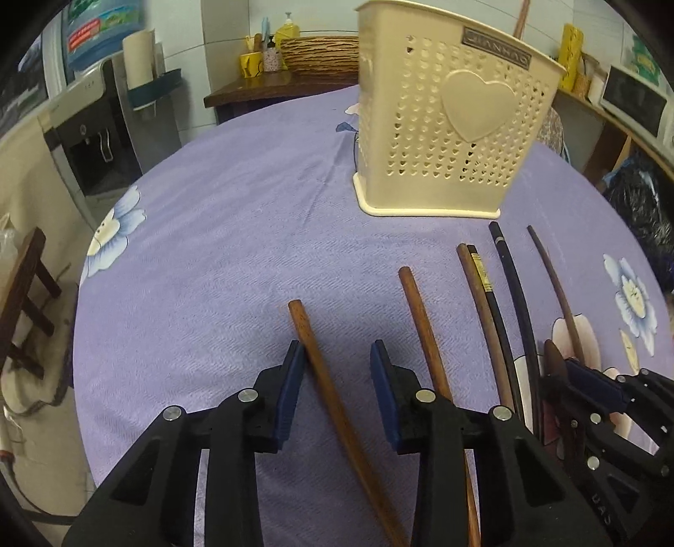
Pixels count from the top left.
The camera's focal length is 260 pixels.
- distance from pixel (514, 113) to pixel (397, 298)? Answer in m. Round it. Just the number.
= 0.15
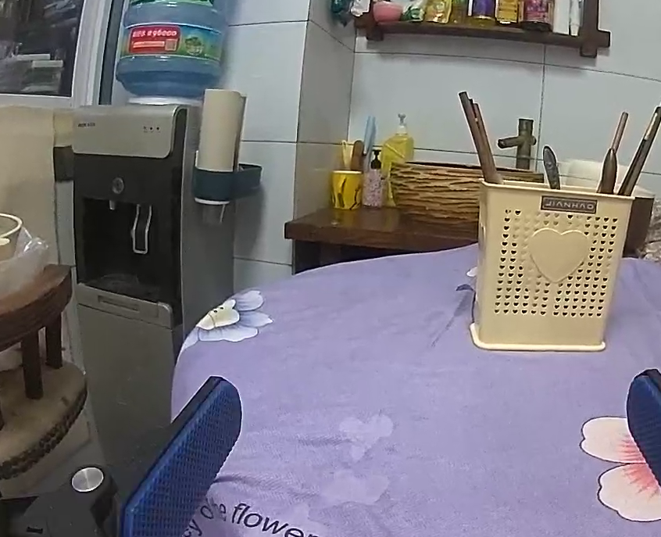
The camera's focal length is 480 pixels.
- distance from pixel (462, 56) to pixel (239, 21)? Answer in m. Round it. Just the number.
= 0.67
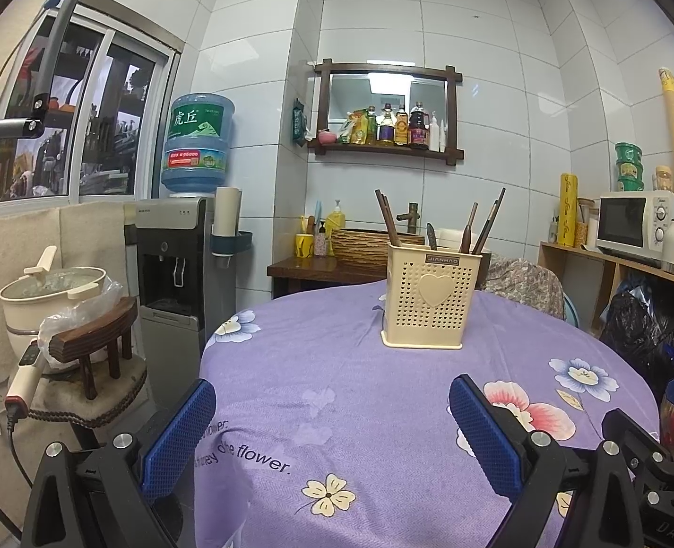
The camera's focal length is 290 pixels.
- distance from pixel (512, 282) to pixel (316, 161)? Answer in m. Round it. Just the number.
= 1.08
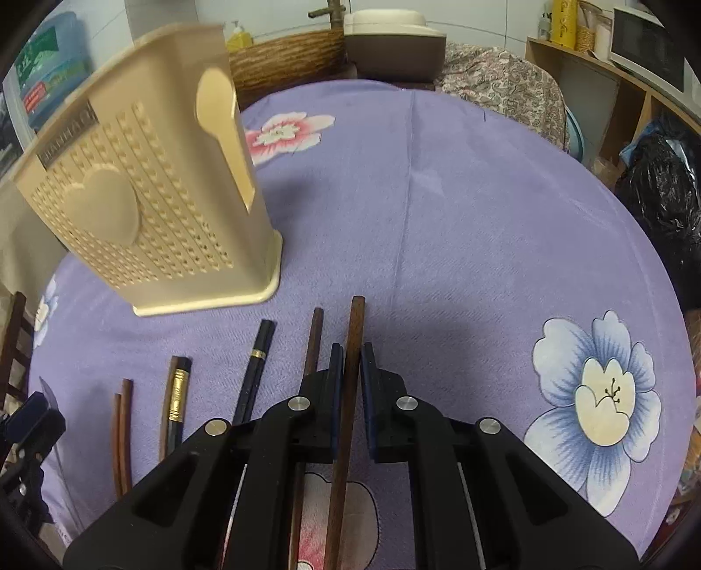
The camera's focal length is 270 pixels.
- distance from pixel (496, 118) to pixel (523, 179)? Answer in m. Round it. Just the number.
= 0.17
